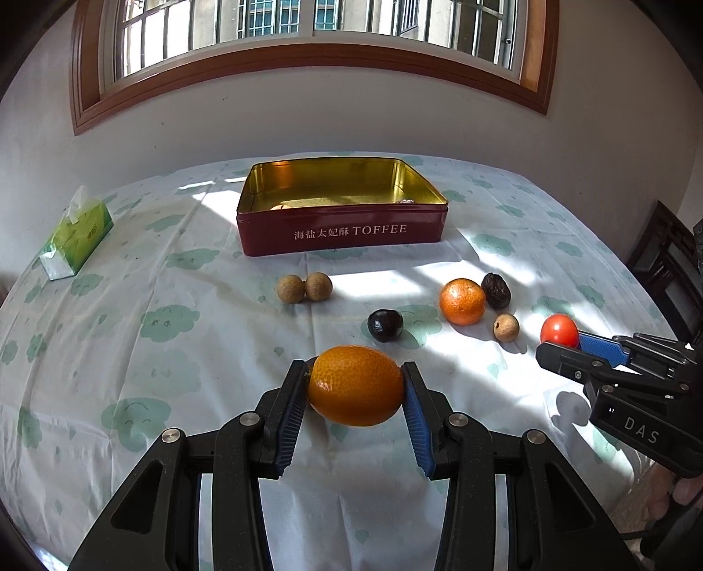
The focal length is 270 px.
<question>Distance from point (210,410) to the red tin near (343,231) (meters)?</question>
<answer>It comes to 0.208 m.</answer>
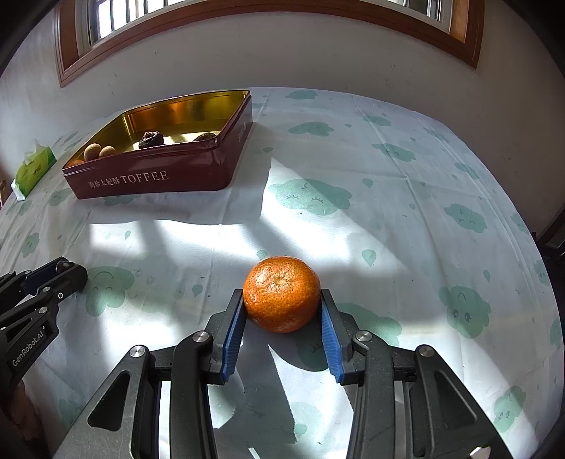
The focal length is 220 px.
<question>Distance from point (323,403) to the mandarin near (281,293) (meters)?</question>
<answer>It comes to 0.067 m.</answer>
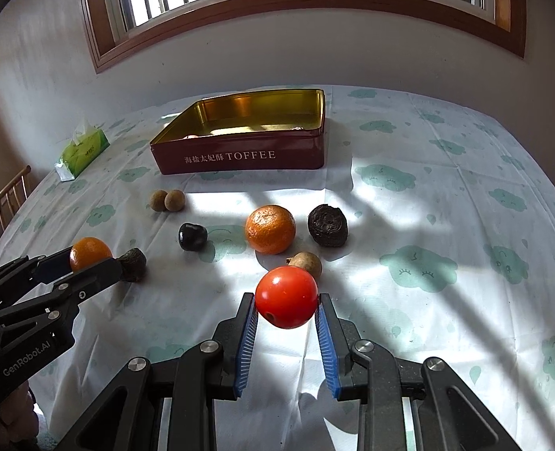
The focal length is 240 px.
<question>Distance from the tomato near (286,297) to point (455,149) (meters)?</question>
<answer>It comes to 0.365 m.</answer>
